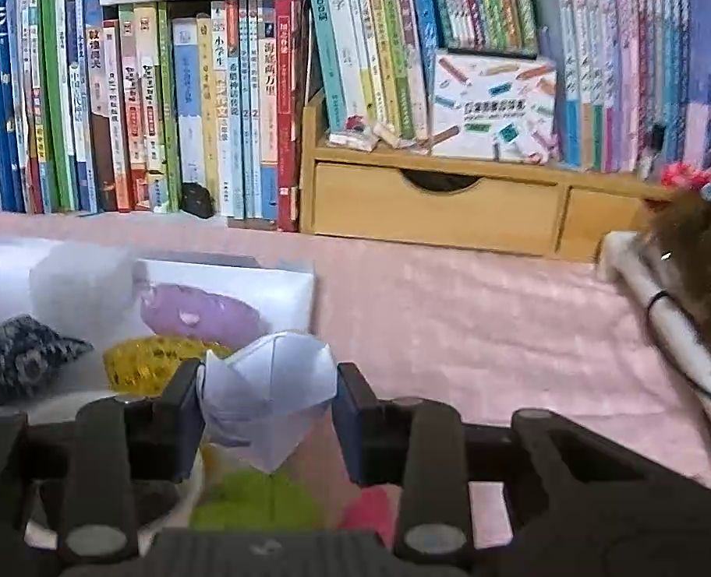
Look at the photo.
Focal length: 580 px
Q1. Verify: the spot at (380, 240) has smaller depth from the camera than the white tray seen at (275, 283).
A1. no

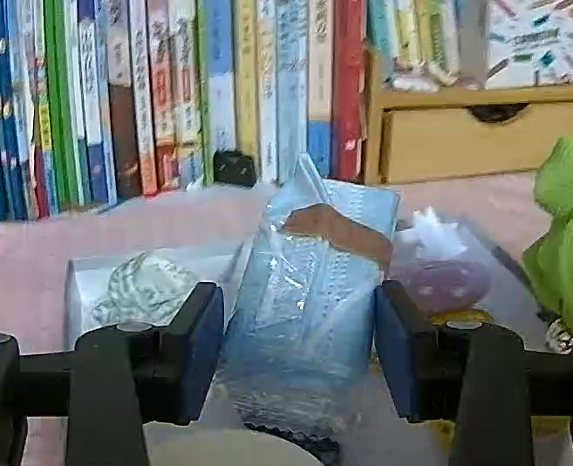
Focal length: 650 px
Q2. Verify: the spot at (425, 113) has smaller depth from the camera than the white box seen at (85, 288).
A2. no

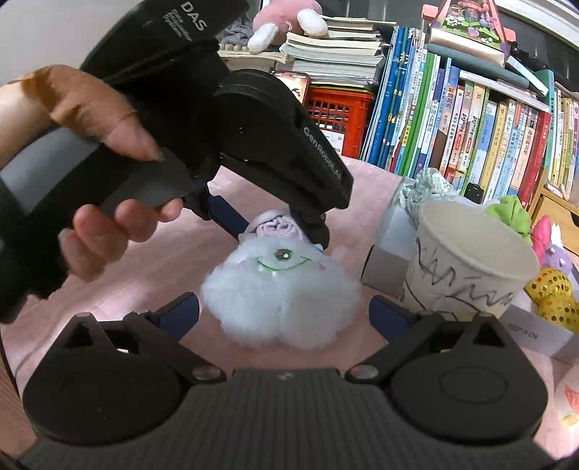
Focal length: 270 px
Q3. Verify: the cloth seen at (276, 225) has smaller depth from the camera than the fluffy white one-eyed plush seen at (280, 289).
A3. no

